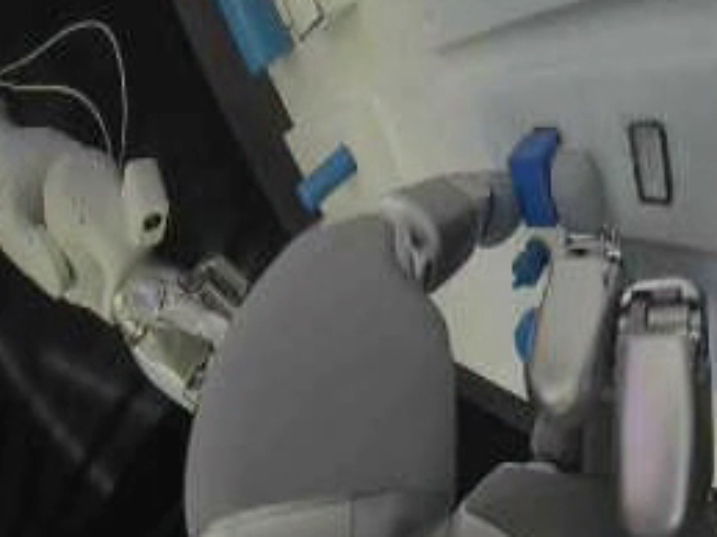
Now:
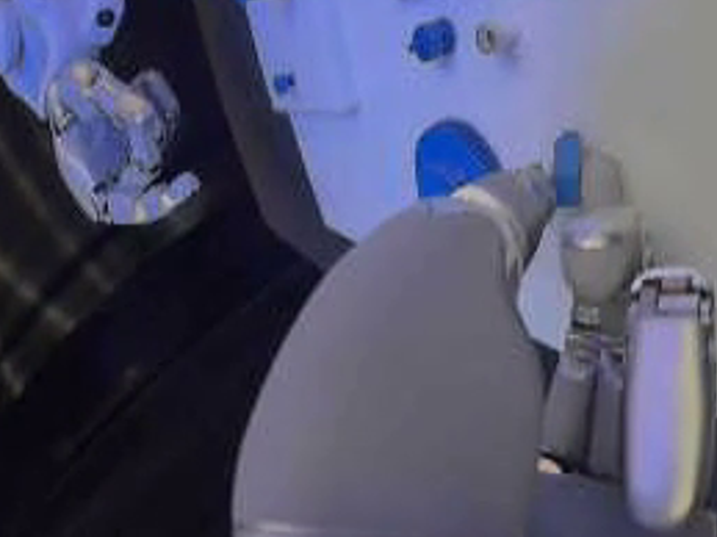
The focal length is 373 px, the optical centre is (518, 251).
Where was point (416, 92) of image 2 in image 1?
[512, 283]
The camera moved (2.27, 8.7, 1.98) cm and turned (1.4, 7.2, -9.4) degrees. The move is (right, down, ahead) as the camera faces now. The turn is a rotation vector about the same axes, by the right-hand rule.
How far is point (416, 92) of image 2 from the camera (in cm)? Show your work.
Match in image 1: (512, 283)
Lens distortion: too large to triangulate
Depth ≈ 19.4 cm
